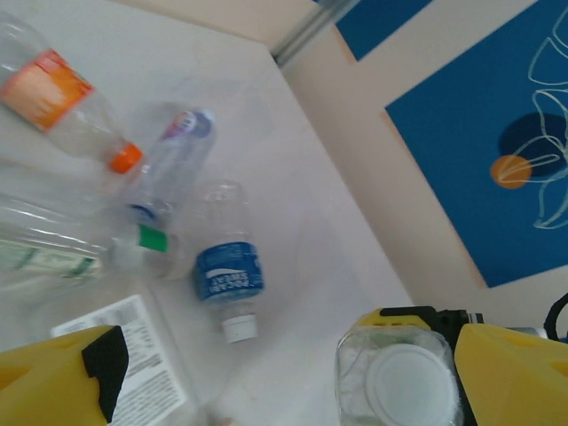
Input: What's the range from the camera to the blue-label bottle at 228,271 in centimeters? Leave out the unit.
Output: 31.9
Input: Estimate the real-world distance between the orange-label bottle at 49,89 and the blue-label bottle at 228,271. [centimeters] Leave out the unit.
Output: 21.0
Input: Next: the green-capped bottle at 53,253 or the orange-label bottle at 49,89, which is closer to the camera?
Output: green-capped bottle
Input: Looking at this photo, is the surface at 315,154 or the surface at 51,310 farther from where the picture was taken?
Output: surface at 315,154
Input: is the surface at 551,97 nearer to camera compared to the surface at 384,139
Output: yes
Input: From this vantage point, how far off is the surface at 550,123 in centimeters? Leave out the unit.
Output: 57.6
Input: Find the distance between the surface at 488,381 and the camera. [centimeters] Leave out the unit.
Output: 8.0
Input: I'd like the distance from the camera to the surface at 527,162. [centimeters] Leave out the unit.
Output: 60.4
